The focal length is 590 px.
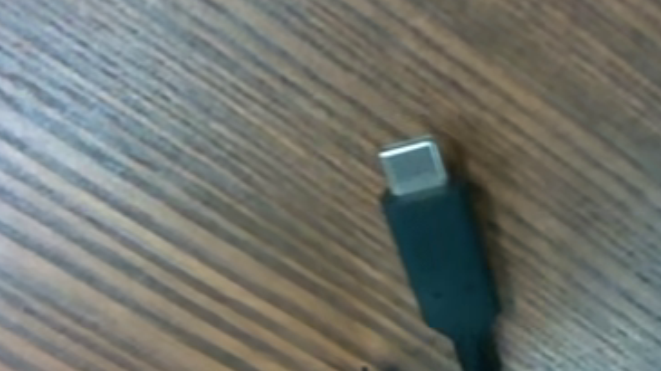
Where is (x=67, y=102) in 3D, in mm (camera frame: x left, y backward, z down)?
(38, -93, -12)

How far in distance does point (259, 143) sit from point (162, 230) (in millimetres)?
23

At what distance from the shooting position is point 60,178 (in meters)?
0.098

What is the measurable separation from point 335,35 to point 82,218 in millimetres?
51

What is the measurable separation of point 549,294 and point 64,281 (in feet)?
0.262

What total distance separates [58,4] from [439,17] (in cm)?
5.3

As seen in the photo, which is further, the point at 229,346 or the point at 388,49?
the point at 229,346

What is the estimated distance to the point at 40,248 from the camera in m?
0.104

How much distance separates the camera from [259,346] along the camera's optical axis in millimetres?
101

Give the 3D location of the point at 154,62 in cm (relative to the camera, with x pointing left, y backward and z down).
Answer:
(2.4, -8.8, -1.7)

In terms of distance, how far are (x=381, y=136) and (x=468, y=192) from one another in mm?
15

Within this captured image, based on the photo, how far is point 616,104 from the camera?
7.4 cm

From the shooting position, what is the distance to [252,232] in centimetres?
9.4

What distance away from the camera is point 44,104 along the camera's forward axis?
9.4cm

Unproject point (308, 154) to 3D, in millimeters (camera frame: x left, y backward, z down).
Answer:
(3, -87, -4)

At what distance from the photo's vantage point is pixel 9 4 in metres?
0.090

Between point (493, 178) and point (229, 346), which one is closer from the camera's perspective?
point (493, 178)

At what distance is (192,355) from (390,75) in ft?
0.196

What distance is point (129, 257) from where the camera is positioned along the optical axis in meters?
0.101

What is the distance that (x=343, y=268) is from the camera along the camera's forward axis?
0.303ft
